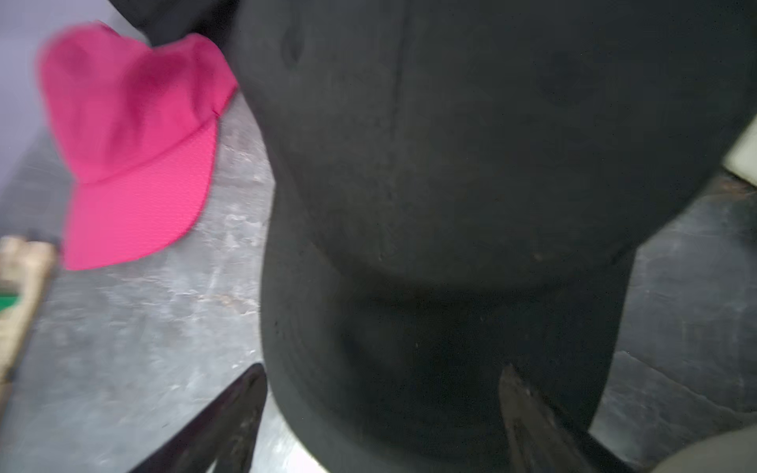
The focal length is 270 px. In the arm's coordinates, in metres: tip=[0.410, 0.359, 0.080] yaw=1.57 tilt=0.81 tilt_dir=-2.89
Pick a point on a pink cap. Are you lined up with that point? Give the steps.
Pink cap: at (135, 102)
Spot straight below the gripper: (410, 358)
Error right in the picture ≈ -0.207 m
Error up in the picture ≈ 0.171 m
Picture right, in the arm's axes = (cos(yaw), sin(yaw)) = (cos(1.57), sin(1.57)) = (0.001, 1.000)
Picture up, in the arm's axes = (-sin(yaw), cos(yaw)) = (-1.000, 0.001)
Move = error right × picture right + error up × picture up = -0.207 × (0.001, 1.000) + 0.171 × (-1.000, 0.001) = (-0.171, -0.207) m
New position = tip + move = (0.410, 0.359) + (-0.171, -0.207) = (0.239, 0.152) m
Distance to move = √((-0.171)² + (-0.207)²) = 0.268 m
Lined up (within 0.02 m)? 0.268 ≥ 0.02, so no
